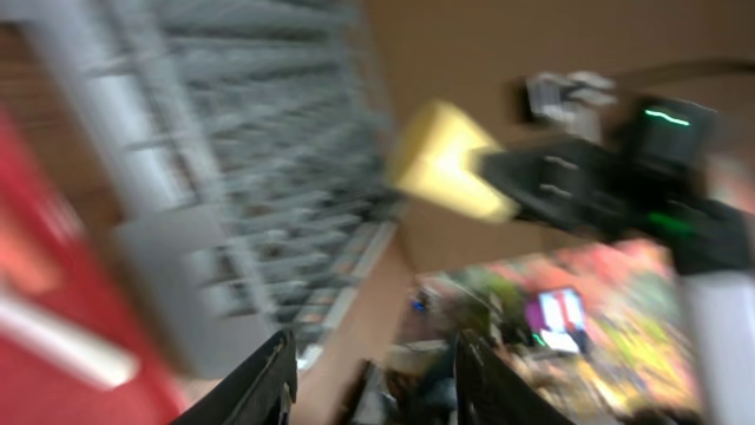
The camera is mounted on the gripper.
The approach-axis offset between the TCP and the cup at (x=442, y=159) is 17.7 centimeters.
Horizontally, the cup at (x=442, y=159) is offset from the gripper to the right.
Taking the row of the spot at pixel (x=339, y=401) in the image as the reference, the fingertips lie above it.
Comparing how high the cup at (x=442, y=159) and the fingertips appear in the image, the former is higher.
